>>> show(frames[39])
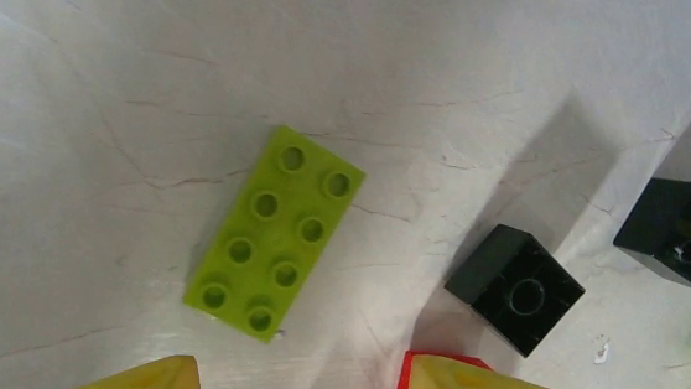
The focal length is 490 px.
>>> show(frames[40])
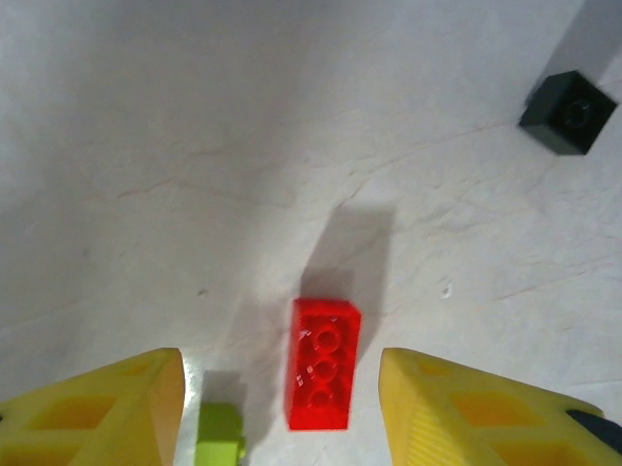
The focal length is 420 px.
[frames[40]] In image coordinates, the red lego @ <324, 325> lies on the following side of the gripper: right.
